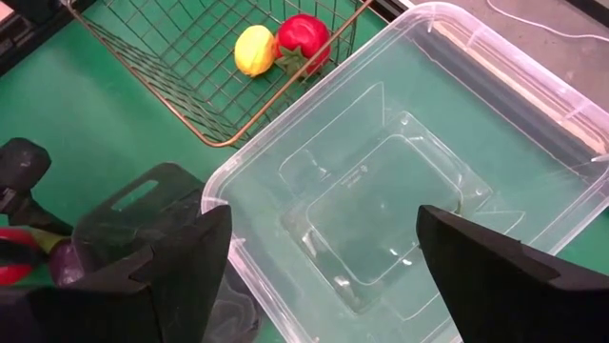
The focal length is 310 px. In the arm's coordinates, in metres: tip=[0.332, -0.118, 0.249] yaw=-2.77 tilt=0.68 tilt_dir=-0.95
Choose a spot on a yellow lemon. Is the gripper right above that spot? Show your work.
Yellow lemon: pixel (254, 52)
Going straight down, the gripper lands at: (358, 254)
Error right in the picture ≈ -0.115 m
Error up in the picture ≈ 0.237 m
Picture right, in the arm's axes = (cos(yaw), sin(yaw)) = (cos(-2.77), sin(-2.77)) = (-0.932, -0.363)
Picture up, in the arm's axes = (-sin(yaw), cos(yaw)) = (0.363, -0.932)
Move = error right × picture right + error up × picture up = -0.115 × (-0.932, -0.363) + 0.237 × (0.363, -0.932) = (0.193, -0.179) m
Target = tip + move = (0.332, -0.118) + (0.193, -0.179) = (0.525, -0.297) m
Length of the move = √(0.193² + (-0.179)²) = 0.263 m
Lined up (within 0.02 m)? 0.263 ≥ 0.02, so no
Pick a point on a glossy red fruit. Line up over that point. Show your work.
Glossy red fruit: pixel (303, 33)
Going straight down, the gripper lands at: (358, 254)
Error right in the picture ≈ -0.049 m
Error up in the picture ≈ 0.238 m
Picture right, in the arm's axes = (cos(yaw), sin(yaw)) = (cos(-2.77), sin(-2.77)) = (-0.932, -0.363)
Picture up, in the arm's axes = (-sin(yaw), cos(yaw)) = (0.363, -0.932)
Move = error right × picture right + error up × picture up = -0.049 × (-0.932, -0.363) + 0.238 × (0.363, -0.932) = (0.132, -0.204) m
Target = tip + move = (0.332, -0.118) + (0.132, -0.204) = (0.464, -0.322) m
Length of the move = √(0.132² + (-0.204)²) = 0.243 m
Lined up to begin with (within 0.02 m)? 0.243 ≥ 0.02, so no
